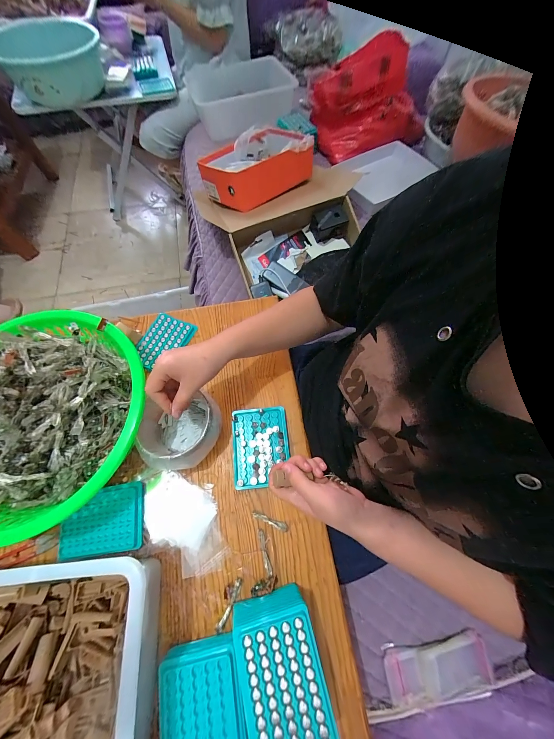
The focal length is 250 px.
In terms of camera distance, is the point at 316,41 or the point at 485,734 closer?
the point at 485,734

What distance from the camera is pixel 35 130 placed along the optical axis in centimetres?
138.0

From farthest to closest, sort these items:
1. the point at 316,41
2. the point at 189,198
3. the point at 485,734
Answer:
the point at 316,41 → the point at 189,198 → the point at 485,734

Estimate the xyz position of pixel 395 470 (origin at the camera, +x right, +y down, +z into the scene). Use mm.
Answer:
(132, 112, 280)

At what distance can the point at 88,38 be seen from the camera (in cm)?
85.1

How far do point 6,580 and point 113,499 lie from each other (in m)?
0.126

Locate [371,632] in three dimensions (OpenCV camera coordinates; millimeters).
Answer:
(158, 443, 424)

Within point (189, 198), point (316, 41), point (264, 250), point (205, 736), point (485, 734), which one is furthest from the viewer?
point (316, 41)

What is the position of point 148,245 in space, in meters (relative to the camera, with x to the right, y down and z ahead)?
(-0.706, -0.683, 1.386)

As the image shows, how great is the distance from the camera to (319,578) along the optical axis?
1.220ft

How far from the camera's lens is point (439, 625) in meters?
0.424

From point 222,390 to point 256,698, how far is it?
0.394 m

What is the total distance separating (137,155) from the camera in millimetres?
1381

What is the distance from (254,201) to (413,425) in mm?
855

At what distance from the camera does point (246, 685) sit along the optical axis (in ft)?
0.933

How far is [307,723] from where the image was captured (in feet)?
0.892

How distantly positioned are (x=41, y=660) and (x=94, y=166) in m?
2.273

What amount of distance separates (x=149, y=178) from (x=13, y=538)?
5.400ft

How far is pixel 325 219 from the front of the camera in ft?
2.217

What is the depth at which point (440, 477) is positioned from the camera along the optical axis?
228mm

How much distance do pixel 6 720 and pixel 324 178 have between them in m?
1.260

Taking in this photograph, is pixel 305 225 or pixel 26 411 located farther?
pixel 305 225
